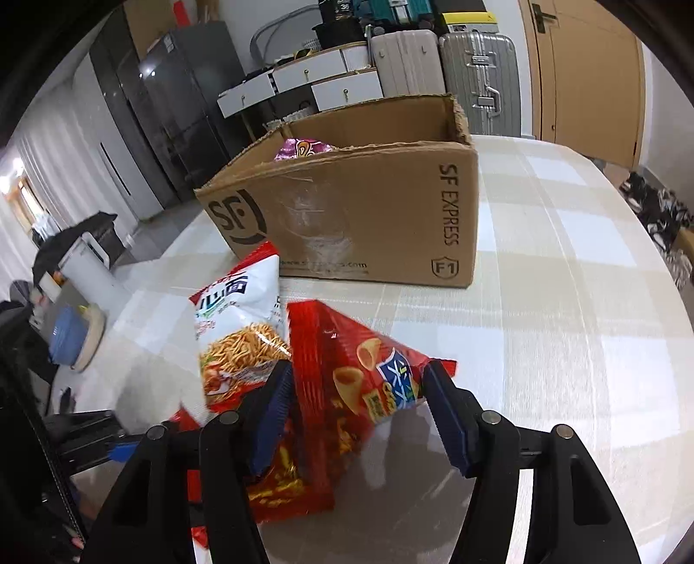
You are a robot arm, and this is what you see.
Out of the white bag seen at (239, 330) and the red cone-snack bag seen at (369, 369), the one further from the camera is the white bag.
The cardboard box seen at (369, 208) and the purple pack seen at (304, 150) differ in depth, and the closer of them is the cardboard box.
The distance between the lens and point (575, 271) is 7.0 inches.
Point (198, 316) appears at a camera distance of 6.5 inches.
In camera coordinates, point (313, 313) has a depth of 4.1 inches.
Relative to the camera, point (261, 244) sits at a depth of 8.6 inches.
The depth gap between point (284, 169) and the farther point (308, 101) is 45.4 inches.
